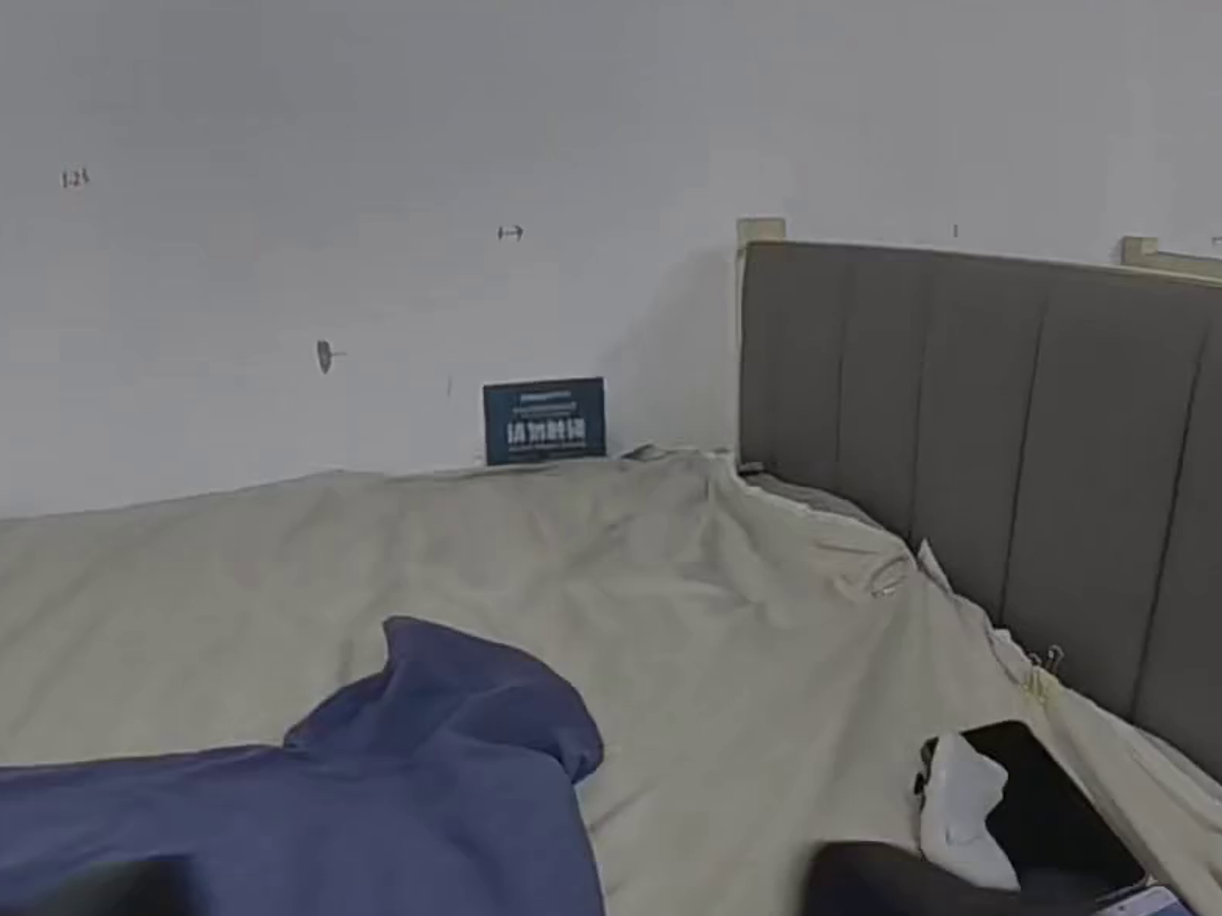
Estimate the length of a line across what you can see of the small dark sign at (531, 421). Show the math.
Physical size ≈ 17.7 cm
Edges: (485, 424), (605, 417)
Size in pixels = √((605 - 485)² + (424 - 417)²) = 120 px
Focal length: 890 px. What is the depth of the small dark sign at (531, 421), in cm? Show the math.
Distance from the camera = focal length × physical size / size in pixels = 890 × 17.7 / 120 = 131.3 cm
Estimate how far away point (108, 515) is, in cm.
110.9
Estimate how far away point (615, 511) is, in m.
0.998
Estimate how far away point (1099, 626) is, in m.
0.506
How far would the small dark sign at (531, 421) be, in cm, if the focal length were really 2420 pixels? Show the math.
Distance from the camera = focal length × physical size / size in pixels = 2420 × 17.7 / 120 = 356.9 cm
